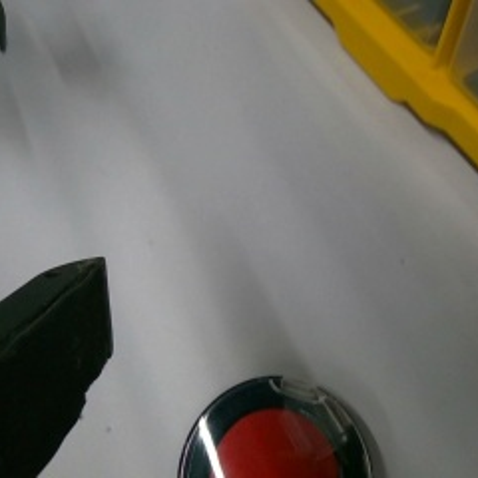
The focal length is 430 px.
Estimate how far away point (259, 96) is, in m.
0.221
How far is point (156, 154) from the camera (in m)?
0.208
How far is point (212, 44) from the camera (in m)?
0.241
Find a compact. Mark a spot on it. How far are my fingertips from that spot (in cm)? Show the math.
Where the fingertips would meet: pixel (310, 264), depth ≈ 11.2 cm
Compact: pixel (275, 431), depth ≈ 14.3 cm
Ahead = object depth − fingertip depth = 14.3 − 11.2 = 3.1 cm
Right of the fingertips ≈ -0.9 cm
Down from the fingertips ≈ 5.7 cm
Distance = √(ahead² + right² + down²) = √(3.1² + (-0.9)² + 5.7²) = 6.6 cm
